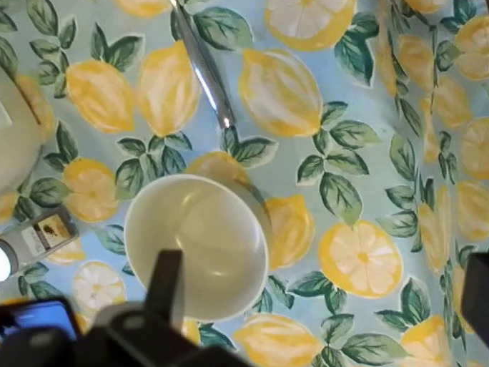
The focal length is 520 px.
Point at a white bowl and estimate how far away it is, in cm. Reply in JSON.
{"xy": [205, 243], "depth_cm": 53.1}
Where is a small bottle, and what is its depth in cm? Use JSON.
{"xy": [34, 240], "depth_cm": 55.0}
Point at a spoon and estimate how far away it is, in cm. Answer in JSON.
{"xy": [198, 58], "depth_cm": 47.7}
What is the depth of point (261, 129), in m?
0.483
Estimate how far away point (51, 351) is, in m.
0.104
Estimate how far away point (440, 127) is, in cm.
61.1
